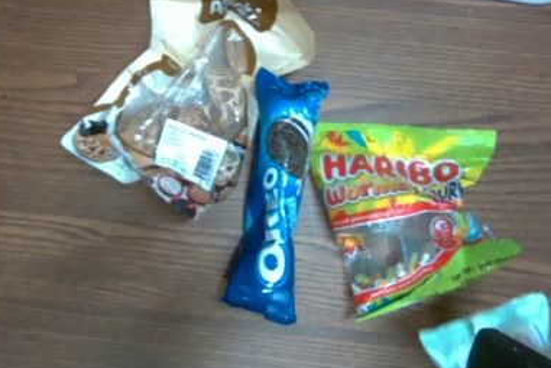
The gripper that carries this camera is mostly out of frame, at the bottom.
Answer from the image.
What lateral offset separates the pale green packet located at (x=528, y=309) from the gripper's fingertips?
9 inches right
I need the approach-axis distance from the fingertips to the pale green packet located at (x=528, y=309).
approximately 8 inches
Is the blue packet located at (x=259, y=293) right of the gripper or left of it?
right
Along the approach direction, how far must the gripper still advance to reach the blue packet located at (x=259, y=293)?
approximately 8 inches
